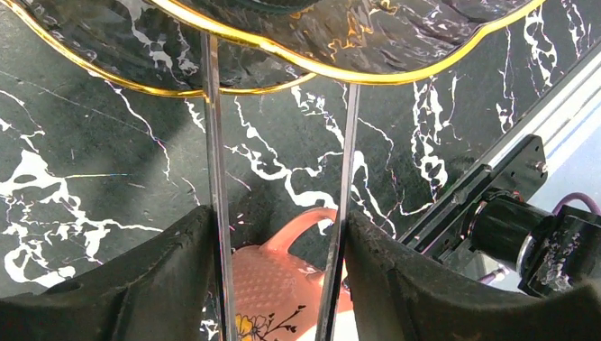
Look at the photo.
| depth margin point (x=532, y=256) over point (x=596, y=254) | 0.053 meters |
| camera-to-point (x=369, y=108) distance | 0.290 meters |
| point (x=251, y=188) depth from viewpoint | 0.260 meters |
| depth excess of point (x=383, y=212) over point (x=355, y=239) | 0.212 meters |
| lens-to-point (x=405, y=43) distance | 0.114 meters |
